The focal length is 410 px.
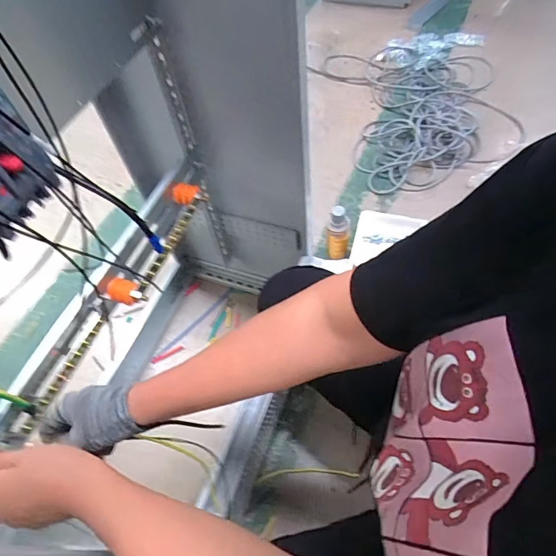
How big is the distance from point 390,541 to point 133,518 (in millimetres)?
205

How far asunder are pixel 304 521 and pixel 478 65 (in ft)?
5.077

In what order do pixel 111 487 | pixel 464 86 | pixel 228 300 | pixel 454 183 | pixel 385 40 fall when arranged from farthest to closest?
pixel 385 40 > pixel 464 86 > pixel 454 183 > pixel 228 300 > pixel 111 487

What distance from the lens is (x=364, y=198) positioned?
1.185 metres

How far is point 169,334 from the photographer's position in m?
1.000

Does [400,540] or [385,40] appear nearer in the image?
[400,540]

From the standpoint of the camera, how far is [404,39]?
5.212 feet

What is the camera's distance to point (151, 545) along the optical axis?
12.02 inches

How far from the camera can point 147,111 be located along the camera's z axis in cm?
71.2

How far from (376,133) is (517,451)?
1.268 metres

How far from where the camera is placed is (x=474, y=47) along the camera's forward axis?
1.531 metres

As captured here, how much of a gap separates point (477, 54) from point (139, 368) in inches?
62.31

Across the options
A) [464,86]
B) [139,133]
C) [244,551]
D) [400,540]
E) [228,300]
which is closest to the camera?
[400,540]

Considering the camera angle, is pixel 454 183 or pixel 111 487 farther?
pixel 454 183

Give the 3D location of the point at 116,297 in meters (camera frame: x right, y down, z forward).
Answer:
(-0.234, 0.029, 0.589)

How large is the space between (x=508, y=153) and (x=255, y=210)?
847mm

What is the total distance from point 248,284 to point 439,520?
34.24 inches

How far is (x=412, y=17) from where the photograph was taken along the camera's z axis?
1.690 meters

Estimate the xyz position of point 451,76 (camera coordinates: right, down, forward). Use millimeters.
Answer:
(612, -712, 1441)

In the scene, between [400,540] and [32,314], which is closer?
[400,540]

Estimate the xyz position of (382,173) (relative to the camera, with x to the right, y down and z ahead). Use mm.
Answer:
(313, -313, 1220)

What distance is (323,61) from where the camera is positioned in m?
1.568

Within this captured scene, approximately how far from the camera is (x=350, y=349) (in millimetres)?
366
